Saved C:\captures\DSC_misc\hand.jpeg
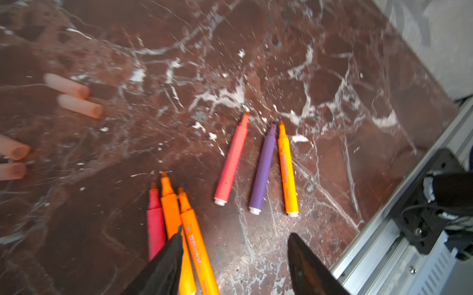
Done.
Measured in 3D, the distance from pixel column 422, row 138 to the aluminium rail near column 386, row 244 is 22.1 cm.
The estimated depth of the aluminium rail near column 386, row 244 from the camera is 24.8 cm.
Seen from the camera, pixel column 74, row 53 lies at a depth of 21.2 cm.
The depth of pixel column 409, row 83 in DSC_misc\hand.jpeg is 36.2 cm.
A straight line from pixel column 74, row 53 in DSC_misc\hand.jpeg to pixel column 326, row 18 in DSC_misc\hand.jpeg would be 44.0 cm long.
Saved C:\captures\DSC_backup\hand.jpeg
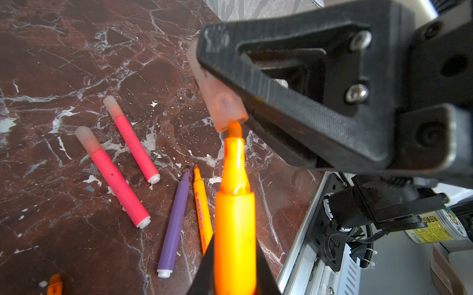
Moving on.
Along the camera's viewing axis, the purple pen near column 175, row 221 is 19.7 cm out.
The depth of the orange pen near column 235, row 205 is 5.7 cm.
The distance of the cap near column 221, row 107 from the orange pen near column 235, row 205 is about 3.7 cm.
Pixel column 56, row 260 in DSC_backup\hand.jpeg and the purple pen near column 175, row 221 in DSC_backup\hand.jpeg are 10.2 cm apart.
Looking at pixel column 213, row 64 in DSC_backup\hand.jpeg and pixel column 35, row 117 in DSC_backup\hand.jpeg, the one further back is pixel column 35, row 117 in DSC_backup\hand.jpeg.
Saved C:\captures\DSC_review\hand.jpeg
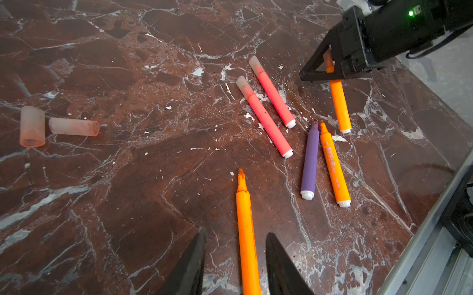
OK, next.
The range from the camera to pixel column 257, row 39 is 33.9 cm.
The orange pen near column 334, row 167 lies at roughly 22.9 cm from the camera.
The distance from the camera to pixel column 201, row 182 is 18.6 cm.
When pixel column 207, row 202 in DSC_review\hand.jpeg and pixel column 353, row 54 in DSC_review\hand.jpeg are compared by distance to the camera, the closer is pixel column 207, row 202 in DSC_review\hand.jpeg.
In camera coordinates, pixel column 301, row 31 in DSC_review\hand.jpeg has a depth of 40.3 cm.
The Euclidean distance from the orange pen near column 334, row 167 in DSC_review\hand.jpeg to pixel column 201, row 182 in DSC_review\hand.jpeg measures 17.6 cm.
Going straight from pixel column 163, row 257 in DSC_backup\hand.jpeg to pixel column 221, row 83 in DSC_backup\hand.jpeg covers 18.4 cm.
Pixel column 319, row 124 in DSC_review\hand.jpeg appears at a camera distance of 27.6 cm.
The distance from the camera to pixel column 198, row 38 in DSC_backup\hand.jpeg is 6.3 cm.
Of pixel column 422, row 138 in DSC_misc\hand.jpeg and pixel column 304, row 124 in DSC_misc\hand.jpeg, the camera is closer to pixel column 304, row 124 in DSC_misc\hand.jpeg.
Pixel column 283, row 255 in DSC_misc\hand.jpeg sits 21.0 cm from the camera.
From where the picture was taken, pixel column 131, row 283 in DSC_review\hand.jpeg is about 13.7 cm away.
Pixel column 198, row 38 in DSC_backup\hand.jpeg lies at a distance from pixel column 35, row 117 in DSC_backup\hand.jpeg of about 25.6 cm.
